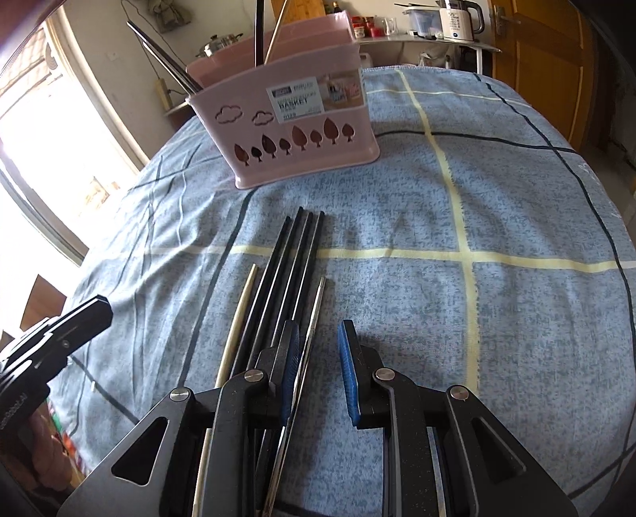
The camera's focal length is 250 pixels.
Question: i need the depth for the spot at pixel x=143, y=178
Answer: 0.37 metres.

Question: Camera distance of the spot at pixel x=274, y=461?
Answer: 0.10 metres.

Question: What depth does the camera see the spot at pixel x=305, y=241 at?
Answer: 0.17 metres.

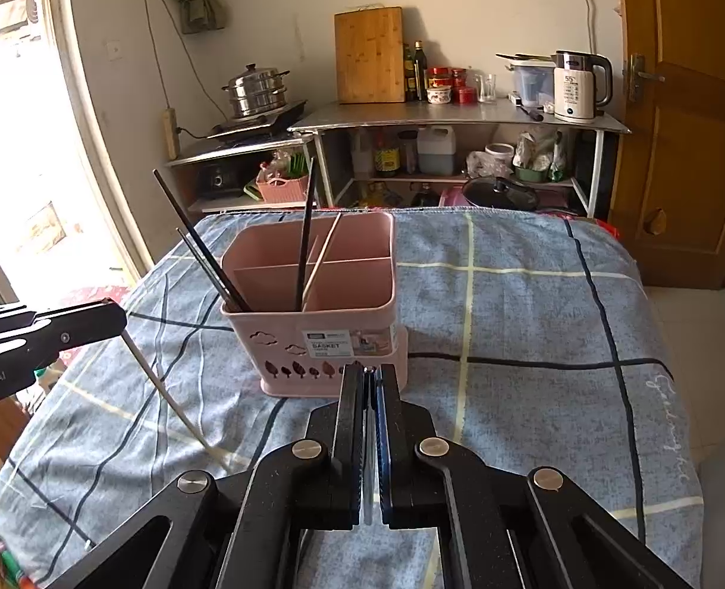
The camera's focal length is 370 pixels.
Question: i need the depth for the spot at pixel x=508, y=323
Answer: 0.37 metres.

Question: Camera distance of the spot at pixel x=82, y=261?
Answer: 2.39 metres.

Question: What depth does the camera see the spot at pixel x=295, y=425 at?
Answer: 0.32 metres.

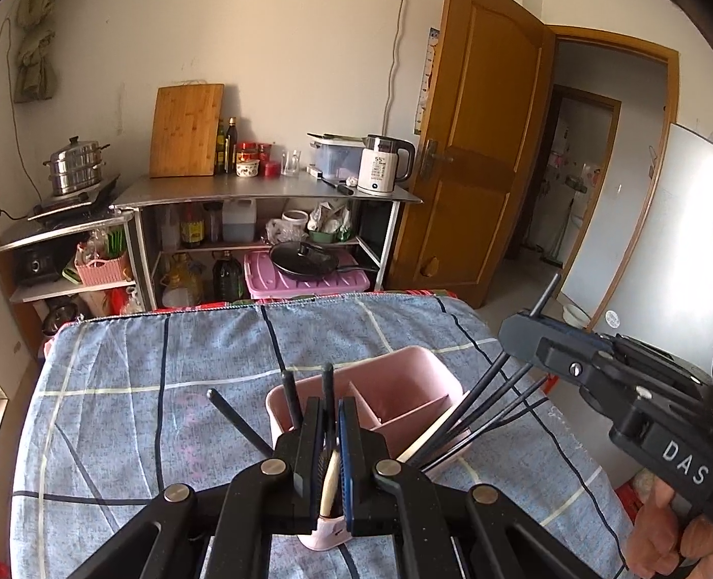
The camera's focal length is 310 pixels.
Question: i need the depth for the spot at pixel x=555, y=204
Answer: 3.05 metres.

Question: Camera distance of the spot at pixel x=523, y=258?
Answer: 3.16 metres.

Question: What depth does the camera see the spot at pixel x=395, y=483 at?
Answer: 0.07 metres.

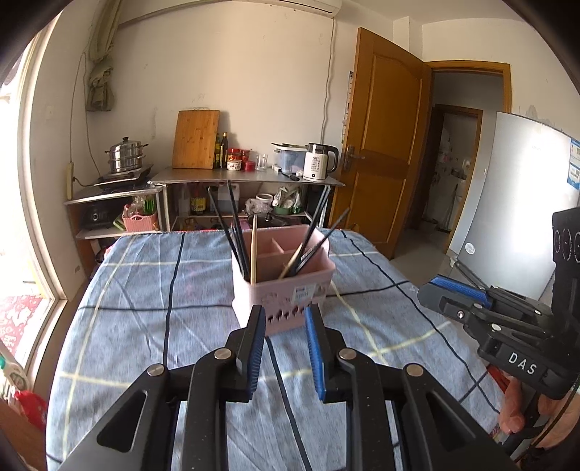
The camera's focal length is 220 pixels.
Question: i need the depth for the spot at pixel x=244, y=150
Answer: 1.51 metres.

Question: Camera distance of the spot at pixel x=98, y=219?
Answer: 1.07 metres.

Question: What depth does the camera see the spot at pixel x=98, y=260 at?
Answer: 1.16 metres.

